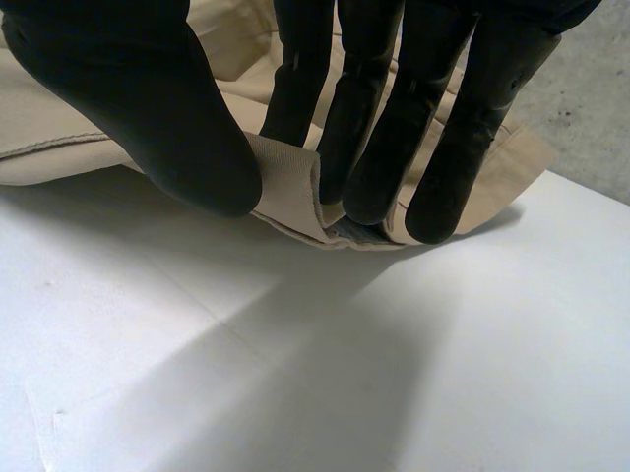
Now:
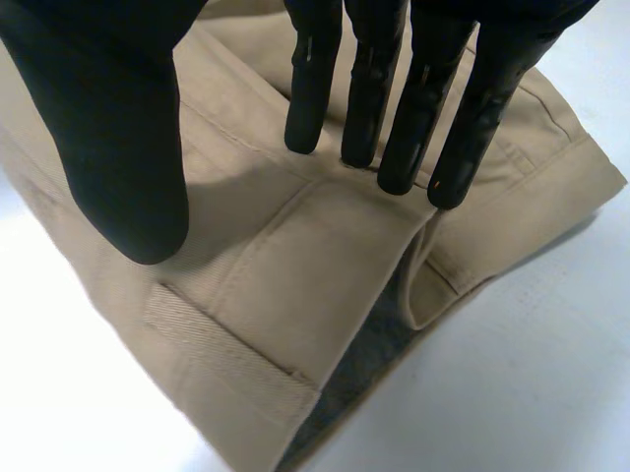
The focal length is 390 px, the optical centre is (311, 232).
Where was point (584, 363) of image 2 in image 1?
out of view
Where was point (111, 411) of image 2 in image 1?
out of view
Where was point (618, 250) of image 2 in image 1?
[532, 424]
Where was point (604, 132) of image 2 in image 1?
[478, 256]
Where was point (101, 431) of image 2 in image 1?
out of view
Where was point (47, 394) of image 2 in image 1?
out of view
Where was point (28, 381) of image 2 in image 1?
out of view
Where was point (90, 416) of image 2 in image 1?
out of view
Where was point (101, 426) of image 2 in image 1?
out of view
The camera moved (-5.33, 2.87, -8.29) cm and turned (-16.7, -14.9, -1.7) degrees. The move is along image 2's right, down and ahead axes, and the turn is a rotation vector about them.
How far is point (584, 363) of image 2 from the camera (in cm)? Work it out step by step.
In image 1: out of view, so can't triangulate
Estimated depth ≈ 19.5 cm
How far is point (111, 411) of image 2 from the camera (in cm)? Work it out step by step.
In image 1: out of view, so can't triangulate
Estimated depth ≈ 17.4 cm
